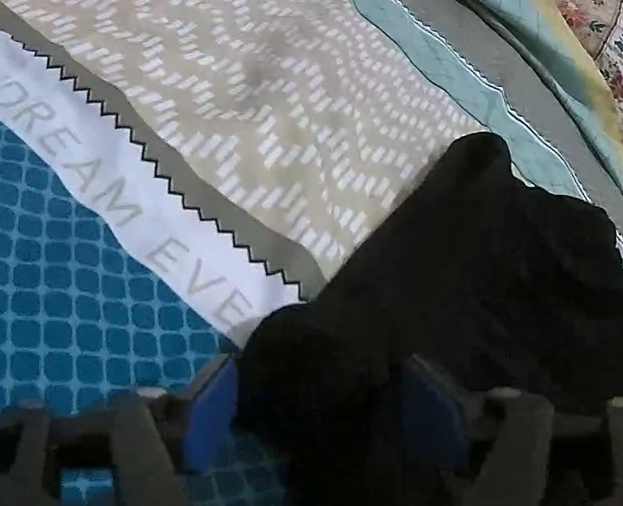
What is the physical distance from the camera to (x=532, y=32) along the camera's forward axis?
568 millimetres

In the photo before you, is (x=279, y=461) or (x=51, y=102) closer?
(x=279, y=461)

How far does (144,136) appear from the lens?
0.810 feet

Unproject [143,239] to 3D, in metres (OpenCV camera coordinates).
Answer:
(-0.070, -0.005, 0.221)

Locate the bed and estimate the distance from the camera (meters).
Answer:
(183,44), 0.301 meters

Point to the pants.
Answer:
(499,265)

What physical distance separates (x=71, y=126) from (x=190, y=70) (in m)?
0.090

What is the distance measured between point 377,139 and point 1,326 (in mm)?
250

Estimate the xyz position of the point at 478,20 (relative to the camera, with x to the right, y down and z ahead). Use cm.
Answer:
(19.1, -26.7, 57.2)

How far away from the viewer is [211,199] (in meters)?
0.250

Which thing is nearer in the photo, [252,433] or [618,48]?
[252,433]

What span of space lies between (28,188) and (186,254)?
7.3 cm

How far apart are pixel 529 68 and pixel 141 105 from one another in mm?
481

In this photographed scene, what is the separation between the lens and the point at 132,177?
0.758 ft

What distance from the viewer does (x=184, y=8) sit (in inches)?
12.56

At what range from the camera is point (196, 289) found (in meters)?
0.223

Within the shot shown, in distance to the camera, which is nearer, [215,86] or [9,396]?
[9,396]

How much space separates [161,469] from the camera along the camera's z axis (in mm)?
75

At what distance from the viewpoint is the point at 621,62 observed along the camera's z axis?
581 mm
